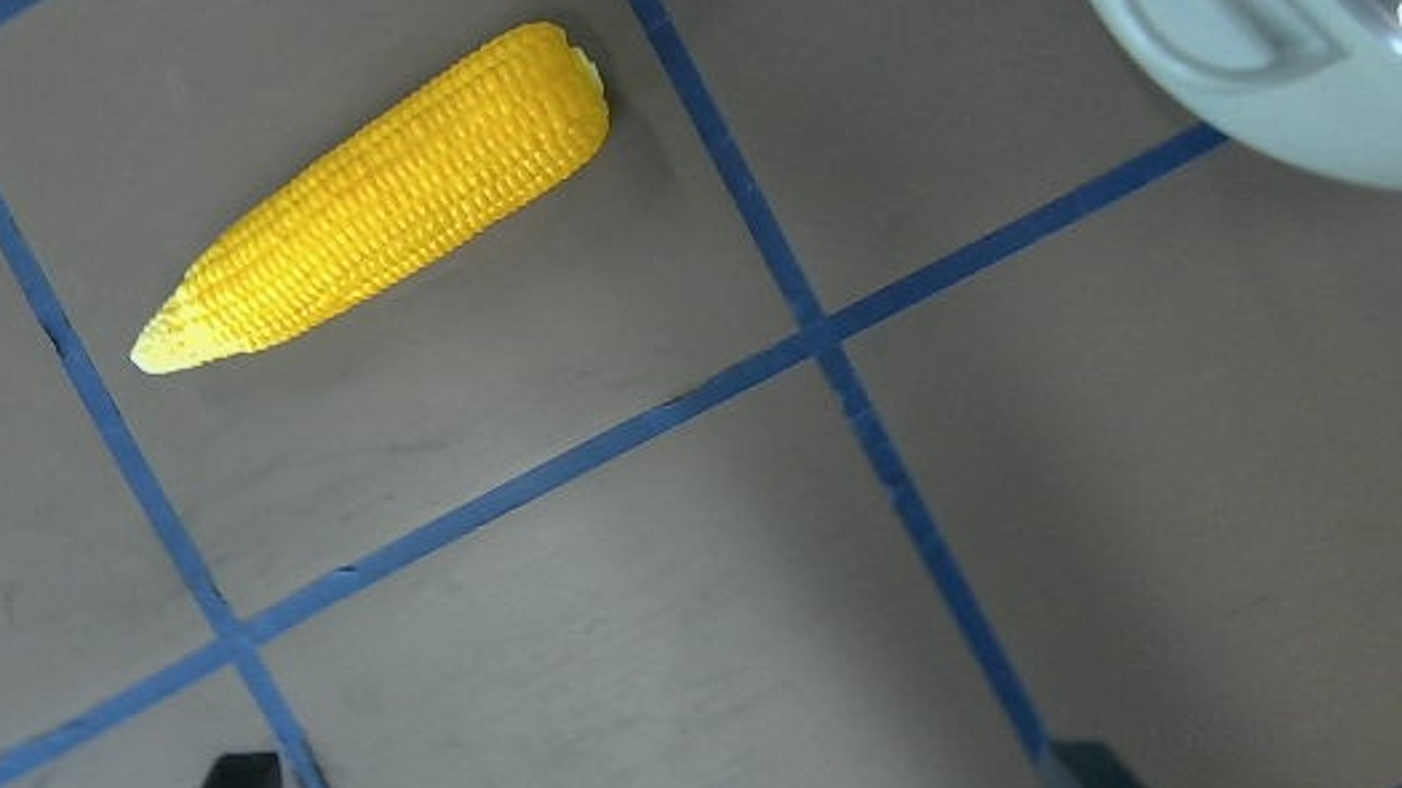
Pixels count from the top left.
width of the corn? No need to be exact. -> 5 cm
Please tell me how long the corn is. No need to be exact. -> 18 cm
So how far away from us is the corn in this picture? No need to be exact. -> 38 cm
